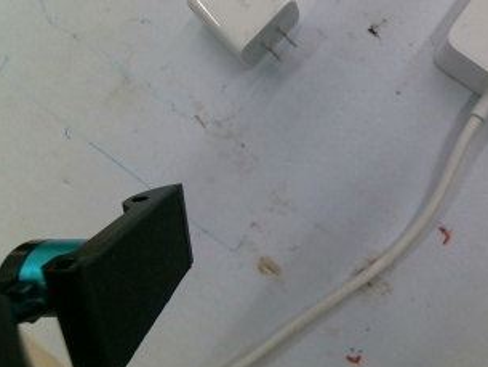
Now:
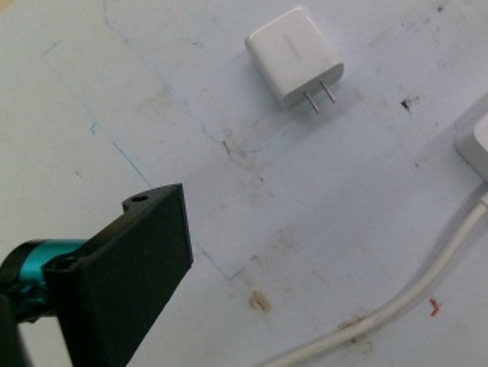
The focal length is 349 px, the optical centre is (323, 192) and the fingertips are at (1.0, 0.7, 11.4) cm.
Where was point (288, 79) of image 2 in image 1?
[241, 32]
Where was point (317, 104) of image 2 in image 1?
[280, 54]
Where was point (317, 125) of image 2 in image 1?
[286, 76]
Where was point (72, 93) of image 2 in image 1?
[38, 103]
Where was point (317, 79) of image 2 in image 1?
[271, 25]
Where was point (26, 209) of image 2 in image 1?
[28, 226]
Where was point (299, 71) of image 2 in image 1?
[250, 21]
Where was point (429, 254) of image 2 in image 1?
[429, 182]
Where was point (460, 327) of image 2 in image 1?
[475, 249]
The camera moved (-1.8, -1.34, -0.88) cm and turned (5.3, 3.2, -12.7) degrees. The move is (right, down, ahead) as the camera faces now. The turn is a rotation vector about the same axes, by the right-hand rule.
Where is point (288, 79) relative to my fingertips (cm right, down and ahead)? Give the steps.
Same point in image 1: (241, 32)
Lens distortion: small
Corrected for the turn = (241, 32) rotated by (-5.3, -3.2, 12.7) degrees = (257, 52)
Parallax in x = 257 - 288 = -31 px
Pixels from centre = 257 - 323 = -66 px
Depth = (focal length × move right - pixels from centre × move ahead) / parallax = (349 × (-1.8) - (-66) × (-0.88)) / (-31) = (-628.2 - 58.08) / (-31) = -686.28 / (-31) = 22.1 cm
Right of the camera = (x - centre x) × depth / focal length = (288 - 323) × 22.1 / 349 = -2.2 cm
Down from the camera = (y - centre y) × depth / focal length = (79 - 192) × 22.1 / 349 = -7.2 cm
Offset = (right, down, depth) - fingertips = (-2.2, -7.2, 22.1) - (1.0, 0.7, 11.4) = (-3.2, -7.9, 10.7) cm
Between the fingers? no
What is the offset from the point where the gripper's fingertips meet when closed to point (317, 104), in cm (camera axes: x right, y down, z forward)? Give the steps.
Same point in image 1: (280, 54)
Lens distortion: small
Corrected for the turn = (280, 54) rotated by (-5.3, -3.2, 12.7) degrees = (289, 81)
Parallax in x = 289 - 317 = -28 px
Pixels from centre = 289 - 323 = -34 px
Depth = (focal length × move right - pixels from centre × move ahead) / parallax = (349 × (-1.8) - (-34) × (-0.88)) / (-28) = (-628.2 - 29.92) / (-28) = -658.12 / (-28) = 23.5 cm
Right of the camera = (x - centre x) × depth / focal length = (317 - 323) × 23.5 / 349 = -0.4 cm
Down from the camera = (y - centre y) × depth / focal length = (104 - 192) × 23.5 / 349 = -5.9 cm
Offset = (right, down, depth) - fingertips = (-0.4, -5.9, 23.5) - (1.0, 0.7, 11.4) = (-1.4, -6.6, 12.1) cm
Between the fingers? no
